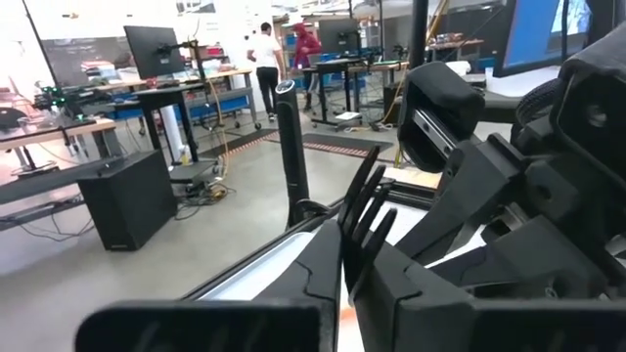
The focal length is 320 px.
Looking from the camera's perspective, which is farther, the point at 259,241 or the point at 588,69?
the point at 259,241

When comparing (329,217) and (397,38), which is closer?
(329,217)

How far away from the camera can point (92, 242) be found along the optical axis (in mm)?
2422

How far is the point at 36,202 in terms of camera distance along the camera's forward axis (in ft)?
8.154

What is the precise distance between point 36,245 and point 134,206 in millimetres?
960

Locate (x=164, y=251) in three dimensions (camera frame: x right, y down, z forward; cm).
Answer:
(-105.9, 51.1, 221.5)

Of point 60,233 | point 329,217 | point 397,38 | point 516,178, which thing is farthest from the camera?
point 397,38

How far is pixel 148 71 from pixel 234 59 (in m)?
3.033

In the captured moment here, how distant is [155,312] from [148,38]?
10.545 ft

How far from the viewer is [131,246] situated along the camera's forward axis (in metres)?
2.238

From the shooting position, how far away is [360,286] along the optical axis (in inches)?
3.30

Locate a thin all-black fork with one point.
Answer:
(359,211)

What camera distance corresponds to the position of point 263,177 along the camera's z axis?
334.9 centimetres

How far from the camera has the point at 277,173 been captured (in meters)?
3.403

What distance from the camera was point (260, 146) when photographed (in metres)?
4.400

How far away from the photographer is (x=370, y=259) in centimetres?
7.7

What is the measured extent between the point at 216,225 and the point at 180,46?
1.812 m

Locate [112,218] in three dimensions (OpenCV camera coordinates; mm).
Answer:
(-1391, 272, 2158)
